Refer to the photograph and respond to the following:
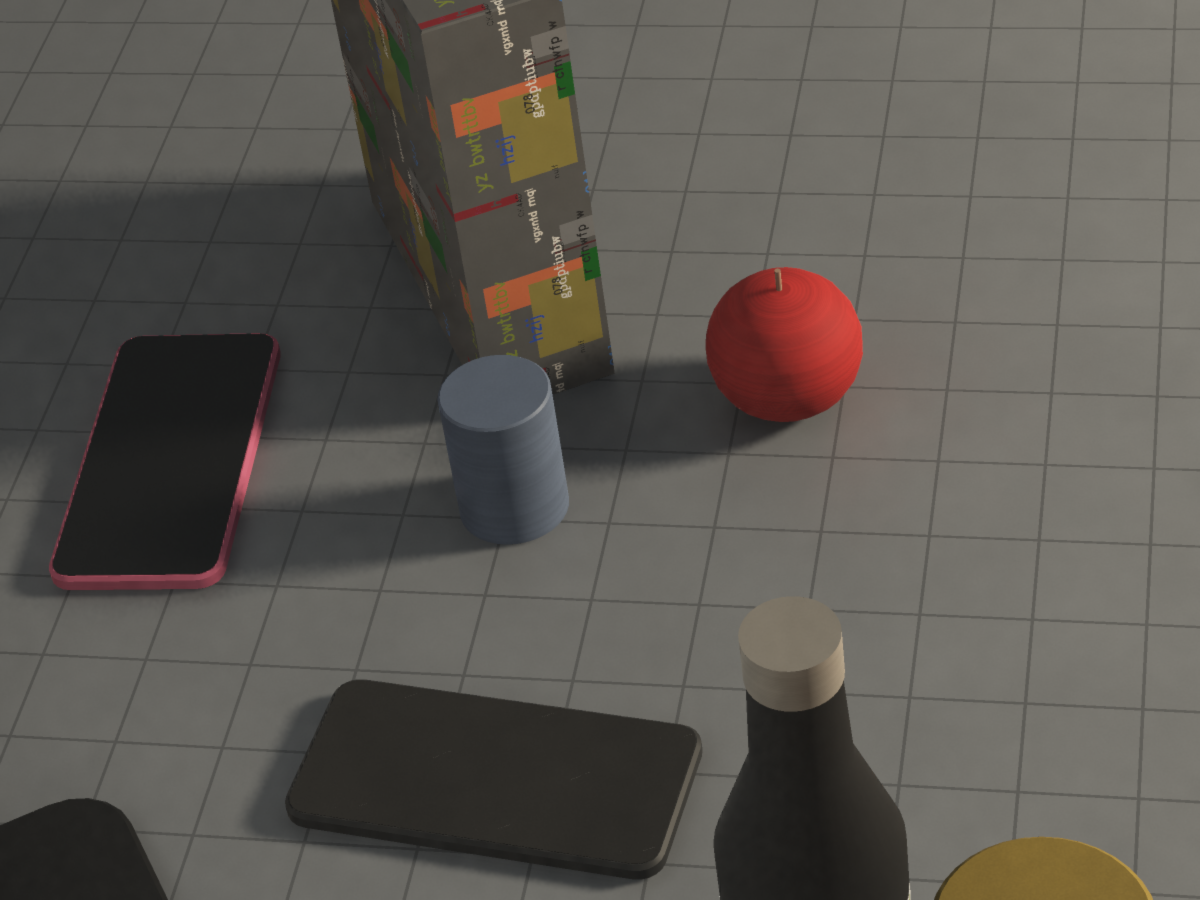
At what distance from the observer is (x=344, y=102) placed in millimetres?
1476

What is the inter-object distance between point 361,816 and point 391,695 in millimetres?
61

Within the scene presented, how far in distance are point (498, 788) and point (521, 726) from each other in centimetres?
3.2

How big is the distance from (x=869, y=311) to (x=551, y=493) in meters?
0.18

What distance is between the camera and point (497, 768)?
113.4cm

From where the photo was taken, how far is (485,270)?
1.24 m

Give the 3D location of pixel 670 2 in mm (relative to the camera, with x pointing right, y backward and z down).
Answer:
(36, -1508, -227)

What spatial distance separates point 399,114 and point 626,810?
1.079 feet

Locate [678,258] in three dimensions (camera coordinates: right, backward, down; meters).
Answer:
(0.036, -1.359, -0.087)

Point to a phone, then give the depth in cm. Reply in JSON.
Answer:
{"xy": [167, 463], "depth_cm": 128.2}

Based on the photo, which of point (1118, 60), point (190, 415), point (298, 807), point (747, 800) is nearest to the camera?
point (747, 800)

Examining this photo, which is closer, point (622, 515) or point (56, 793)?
point (56, 793)

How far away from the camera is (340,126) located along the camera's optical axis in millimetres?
1462

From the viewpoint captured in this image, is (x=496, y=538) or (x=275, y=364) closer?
(x=496, y=538)

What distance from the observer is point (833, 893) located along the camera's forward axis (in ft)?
2.96

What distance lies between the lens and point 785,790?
0.89 m

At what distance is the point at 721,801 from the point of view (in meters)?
1.12

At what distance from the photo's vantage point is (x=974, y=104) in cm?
141.9
